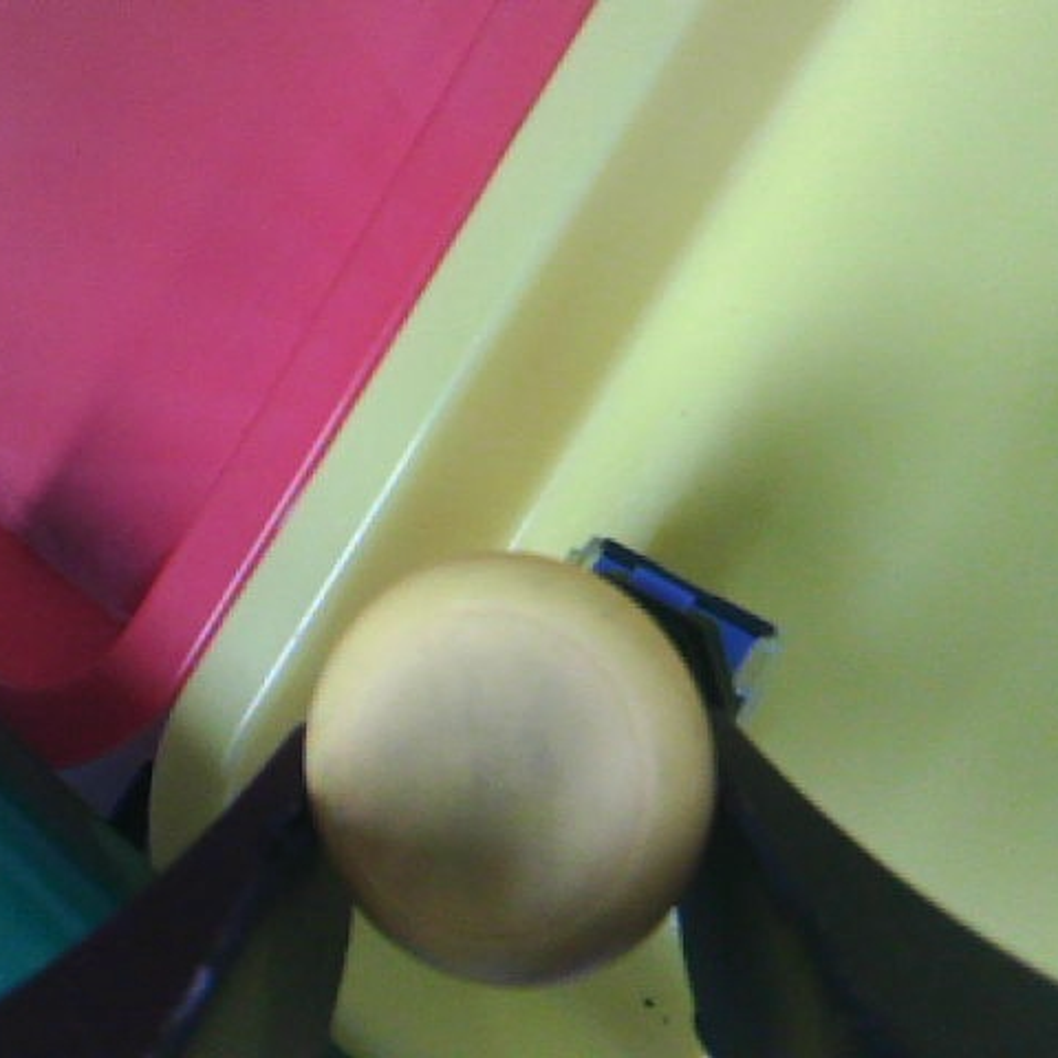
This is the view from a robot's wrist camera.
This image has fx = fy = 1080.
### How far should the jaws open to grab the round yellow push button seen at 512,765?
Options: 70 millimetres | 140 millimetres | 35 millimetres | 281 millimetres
35 millimetres

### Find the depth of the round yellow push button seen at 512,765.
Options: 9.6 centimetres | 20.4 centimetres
9.6 centimetres

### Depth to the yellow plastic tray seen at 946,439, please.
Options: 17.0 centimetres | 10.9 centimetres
17.0 centimetres

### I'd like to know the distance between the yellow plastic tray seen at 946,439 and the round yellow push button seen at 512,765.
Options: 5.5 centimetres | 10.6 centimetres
10.6 centimetres

